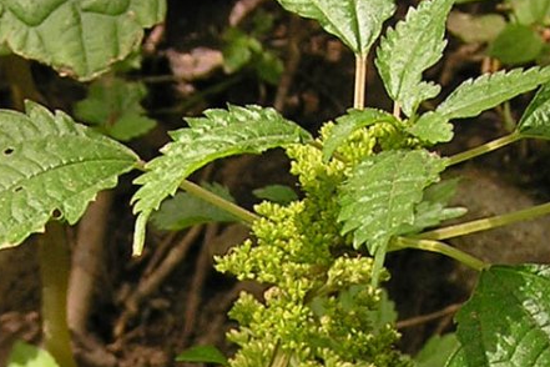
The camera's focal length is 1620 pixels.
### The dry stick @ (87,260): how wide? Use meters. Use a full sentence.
To grasp the dry stick @ (87,260), the gripper must open about 0.009 meters.

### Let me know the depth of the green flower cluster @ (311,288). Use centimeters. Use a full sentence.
Relative to the camera, the green flower cluster @ (311,288) sits at a depth of 32.9 centimeters.

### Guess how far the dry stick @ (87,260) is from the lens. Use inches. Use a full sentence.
The z-distance from the camera to the dry stick @ (87,260) is 18.9 inches.

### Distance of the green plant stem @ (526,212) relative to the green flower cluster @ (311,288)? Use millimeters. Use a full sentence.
Measured in 3D, the distance from the green flower cluster @ (311,288) to the green plant stem @ (526,212) is 47 millimeters.

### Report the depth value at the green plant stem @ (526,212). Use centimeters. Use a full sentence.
The green plant stem @ (526,212) appears at a camera distance of 33.2 centimeters.

